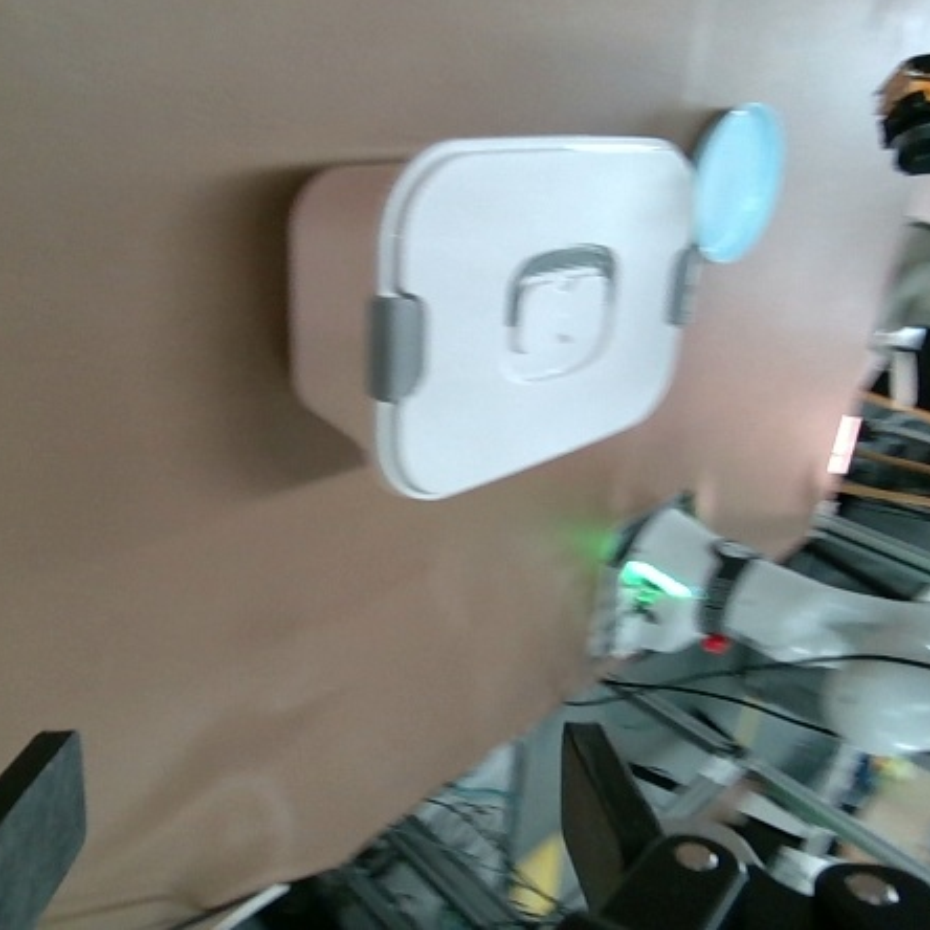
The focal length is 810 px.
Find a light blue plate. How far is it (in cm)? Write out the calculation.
Position in the image: (738, 179)
Edges: (737, 105), (737, 258)
Span in the image = 258 − 105 = 153 px
Actual span ≈ 18.2 cm
Distance = focal length × actual span / span in the image = 810 × 18.2 / 153 = 96.4 cm
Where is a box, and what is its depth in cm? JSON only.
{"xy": [533, 313], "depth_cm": 56.5}
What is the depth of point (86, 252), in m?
0.510
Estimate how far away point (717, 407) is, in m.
1.141
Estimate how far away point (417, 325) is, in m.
0.500
